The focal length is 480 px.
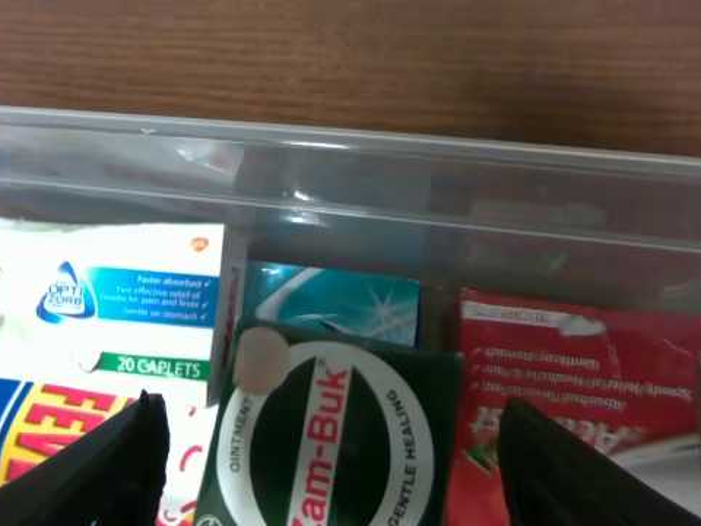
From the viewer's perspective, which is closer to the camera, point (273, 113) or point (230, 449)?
point (230, 449)

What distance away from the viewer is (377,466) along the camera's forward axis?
11.7 centimetres

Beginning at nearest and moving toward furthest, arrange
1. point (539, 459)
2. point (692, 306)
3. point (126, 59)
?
point (539, 459) < point (692, 306) < point (126, 59)

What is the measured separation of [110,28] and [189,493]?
219mm

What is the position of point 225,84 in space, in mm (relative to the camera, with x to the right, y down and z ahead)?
(-58, -83, 217)

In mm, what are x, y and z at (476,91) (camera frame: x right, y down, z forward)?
(55, -74, 207)

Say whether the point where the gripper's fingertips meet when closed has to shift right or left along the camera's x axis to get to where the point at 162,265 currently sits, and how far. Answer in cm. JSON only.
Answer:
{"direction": "left", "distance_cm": 4.8}

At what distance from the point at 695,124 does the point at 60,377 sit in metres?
0.25

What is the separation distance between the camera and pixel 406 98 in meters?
0.21

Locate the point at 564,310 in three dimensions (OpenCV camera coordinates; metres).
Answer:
(0.061, 0.014, 0.137)

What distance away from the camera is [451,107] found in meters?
0.21

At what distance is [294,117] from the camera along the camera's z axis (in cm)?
21.0

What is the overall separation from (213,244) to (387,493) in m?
0.08

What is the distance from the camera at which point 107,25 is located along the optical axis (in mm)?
231

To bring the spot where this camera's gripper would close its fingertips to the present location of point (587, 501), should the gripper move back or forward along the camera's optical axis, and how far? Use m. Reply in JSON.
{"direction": "back", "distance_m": 0.030}

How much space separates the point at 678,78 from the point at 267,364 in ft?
0.67

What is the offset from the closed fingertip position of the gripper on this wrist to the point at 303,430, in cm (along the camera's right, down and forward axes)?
(-0.8, 0.8, 2.4)

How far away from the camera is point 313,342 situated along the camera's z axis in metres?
0.12

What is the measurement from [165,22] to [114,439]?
0.22 m

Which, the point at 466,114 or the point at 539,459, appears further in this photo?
the point at 466,114

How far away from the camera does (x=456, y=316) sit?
0.14 metres

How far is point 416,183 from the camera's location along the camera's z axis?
109mm

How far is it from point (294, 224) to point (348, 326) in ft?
0.12

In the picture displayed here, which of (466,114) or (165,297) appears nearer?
(165,297)

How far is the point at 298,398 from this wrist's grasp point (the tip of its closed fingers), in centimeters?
2.8

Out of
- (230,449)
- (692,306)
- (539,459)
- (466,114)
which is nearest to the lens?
(539,459)

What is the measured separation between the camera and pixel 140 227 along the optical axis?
0.437 feet
